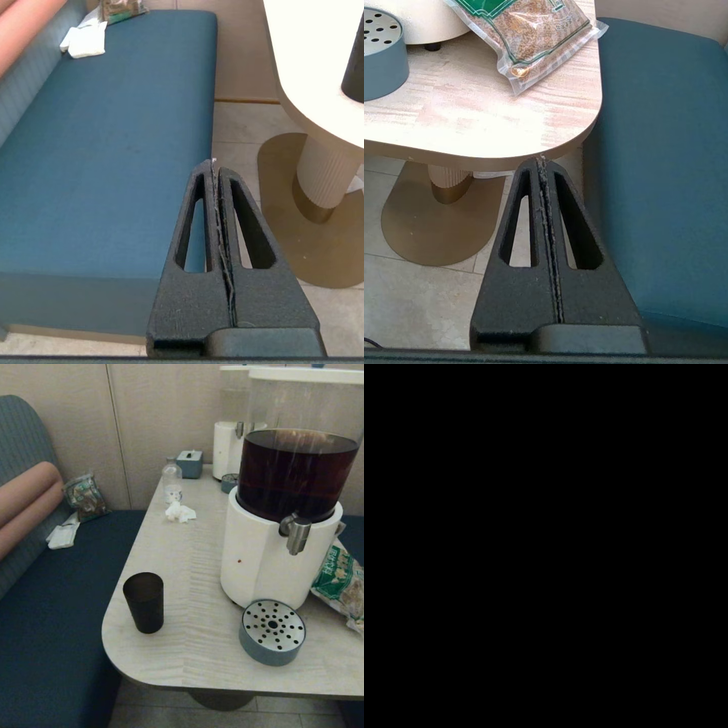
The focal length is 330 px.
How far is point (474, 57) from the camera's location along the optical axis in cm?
41.2

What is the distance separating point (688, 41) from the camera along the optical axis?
1.218 metres

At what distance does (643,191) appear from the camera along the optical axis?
0.719 m

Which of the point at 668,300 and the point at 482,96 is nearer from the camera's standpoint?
the point at 482,96

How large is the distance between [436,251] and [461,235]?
0.300ft

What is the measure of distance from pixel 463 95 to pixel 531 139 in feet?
0.331

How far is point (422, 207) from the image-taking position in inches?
40.03

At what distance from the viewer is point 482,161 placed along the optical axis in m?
0.302

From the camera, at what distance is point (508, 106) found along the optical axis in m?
0.357

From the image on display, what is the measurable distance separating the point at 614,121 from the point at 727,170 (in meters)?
0.285

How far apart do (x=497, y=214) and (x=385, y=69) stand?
0.778 meters

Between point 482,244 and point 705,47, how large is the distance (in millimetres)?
1037

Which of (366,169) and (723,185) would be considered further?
(366,169)

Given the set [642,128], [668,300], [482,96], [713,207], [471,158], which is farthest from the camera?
[642,128]

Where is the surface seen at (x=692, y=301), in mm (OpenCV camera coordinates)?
(250, 207, 583)

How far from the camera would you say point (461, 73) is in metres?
0.385

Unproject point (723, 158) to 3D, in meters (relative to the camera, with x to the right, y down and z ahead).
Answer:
(0.427, -0.058, 0.833)

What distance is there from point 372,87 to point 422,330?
2.274 feet

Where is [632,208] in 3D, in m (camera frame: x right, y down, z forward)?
(0.174, 0.055, 0.683)

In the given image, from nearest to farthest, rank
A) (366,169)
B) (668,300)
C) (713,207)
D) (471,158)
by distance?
(471,158)
(668,300)
(713,207)
(366,169)

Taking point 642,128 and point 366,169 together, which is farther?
point 366,169

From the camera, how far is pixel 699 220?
692 millimetres

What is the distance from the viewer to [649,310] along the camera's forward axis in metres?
0.571
